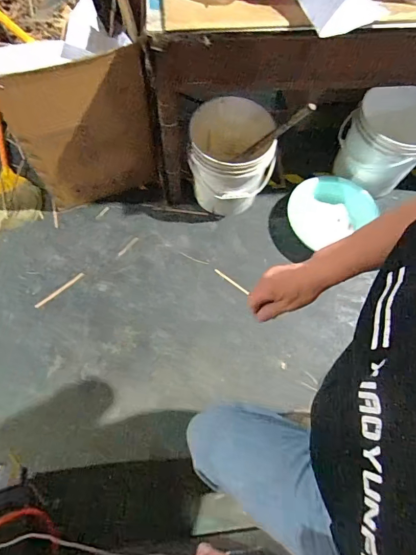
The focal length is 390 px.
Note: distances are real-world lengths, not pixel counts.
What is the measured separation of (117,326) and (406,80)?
1276mm

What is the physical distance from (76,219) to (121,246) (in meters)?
0.24

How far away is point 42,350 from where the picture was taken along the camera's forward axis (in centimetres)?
142.1

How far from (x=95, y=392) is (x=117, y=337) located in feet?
0.61

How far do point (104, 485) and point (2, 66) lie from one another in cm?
130.2

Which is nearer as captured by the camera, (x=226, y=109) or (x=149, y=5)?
(x=149, y=5)

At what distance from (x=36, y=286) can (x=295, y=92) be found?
1.16 m

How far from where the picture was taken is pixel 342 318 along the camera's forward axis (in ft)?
4.86

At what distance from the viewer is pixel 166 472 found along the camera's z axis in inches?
53.72

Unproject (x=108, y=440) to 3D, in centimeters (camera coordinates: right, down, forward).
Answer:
(-31.9, 50.3, 132.1)

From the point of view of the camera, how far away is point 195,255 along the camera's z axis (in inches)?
61.63

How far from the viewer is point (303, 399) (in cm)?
139.4

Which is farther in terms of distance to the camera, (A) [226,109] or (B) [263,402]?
(A) [226,109]

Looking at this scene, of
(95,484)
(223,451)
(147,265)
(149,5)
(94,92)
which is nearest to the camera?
(223,451)

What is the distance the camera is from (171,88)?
3.635 ft

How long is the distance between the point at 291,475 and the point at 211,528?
745 millimetres

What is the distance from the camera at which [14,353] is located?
142.4cm

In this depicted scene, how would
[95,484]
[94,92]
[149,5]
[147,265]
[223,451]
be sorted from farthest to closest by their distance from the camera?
1. [147,265]
2. [95,484]
3. [94,92]
4. [149,5]
5. [223,451]

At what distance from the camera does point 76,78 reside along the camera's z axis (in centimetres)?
102.5

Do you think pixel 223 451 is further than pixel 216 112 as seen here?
No

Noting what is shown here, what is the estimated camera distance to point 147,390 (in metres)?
1.38

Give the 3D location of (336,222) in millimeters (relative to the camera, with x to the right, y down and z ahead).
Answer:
(545, -242, 1656)

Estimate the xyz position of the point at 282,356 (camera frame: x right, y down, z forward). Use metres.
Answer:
(0.262, 0.269, 1.451)
